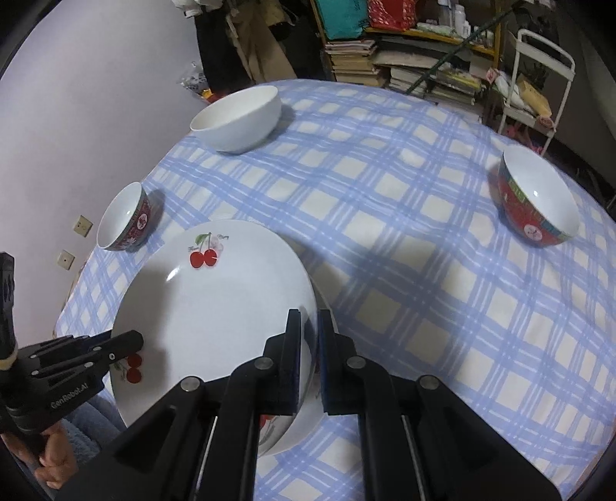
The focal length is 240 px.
* **pixel column 340, row 222/pixel column 249, row 209 closer to camera:** pixel column 340, row 222
* **pixel column 159, row 84–pixel column 418, row 299 distance (cm):** 128.6
* **closer: pixel column 369, row 399 or pixel column 380, row 170:** pixel column 369, row 399
* **farther-by pixel column 337, row 213 vs pixel column 418, row 299 (cm):** 4.7
* **estimated depth of pixel column 159, row 84 (cm):** 73.7
* **est. distance pixel column 249, row 209 to pixel column 340, row 222 (cm):** 10.3
